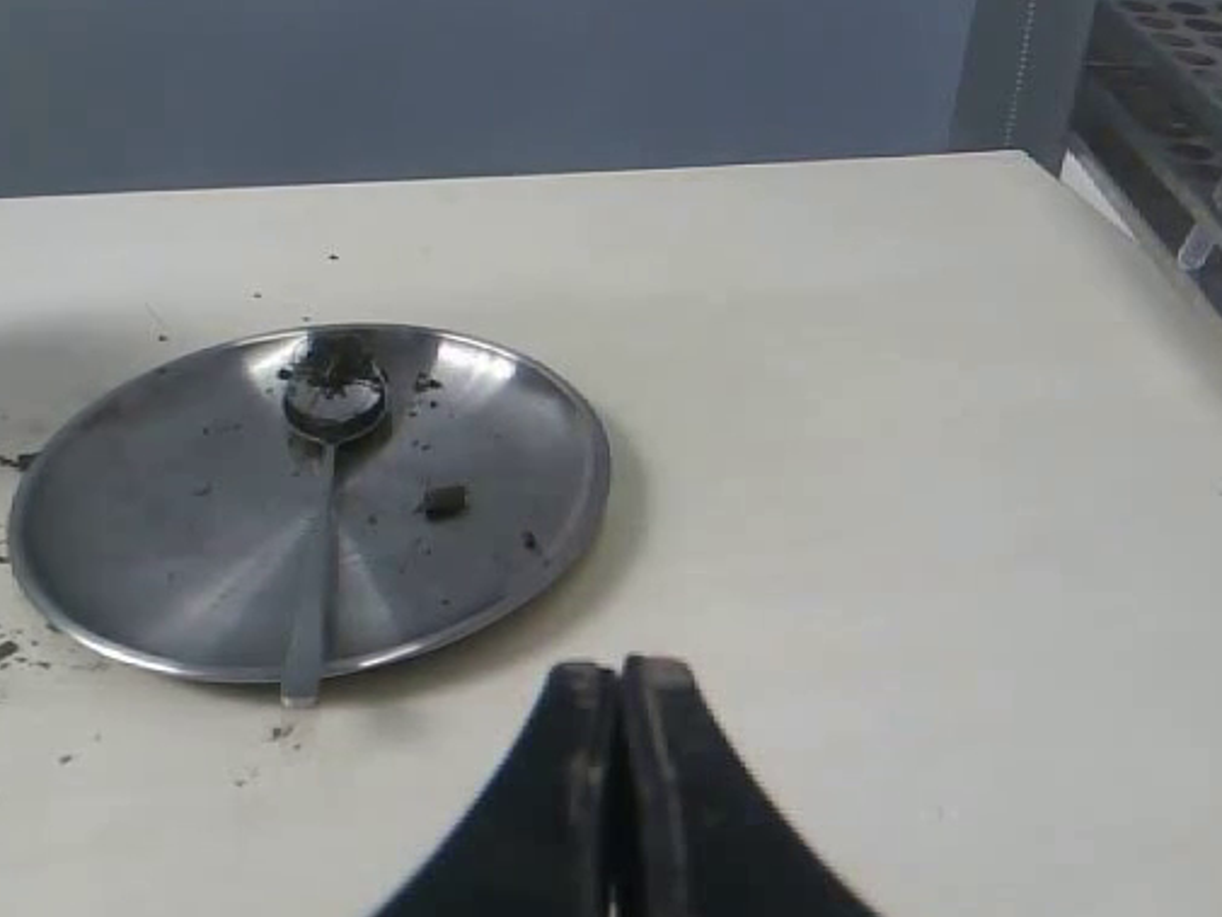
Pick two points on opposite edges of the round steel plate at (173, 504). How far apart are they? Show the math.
True span ≈ 19.8 cm
Edge pixels: (42, 611), (578, 395)
Apparent span = √((578 − 42)² + (611 − 395)²) = 578 px
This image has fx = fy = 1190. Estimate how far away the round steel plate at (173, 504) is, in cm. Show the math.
Distance from the camera = focal length × true span / apparent span = 1190 × 19.8 / 578 = 40.8 cm
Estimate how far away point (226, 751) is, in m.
0.345
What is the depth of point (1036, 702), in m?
0.363
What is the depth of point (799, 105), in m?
0.962
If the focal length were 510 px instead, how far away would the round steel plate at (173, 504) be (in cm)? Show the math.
Distance from the camera = focal length × true span / apparent span = 510 × 19.8 / 578 = 17.5 cm
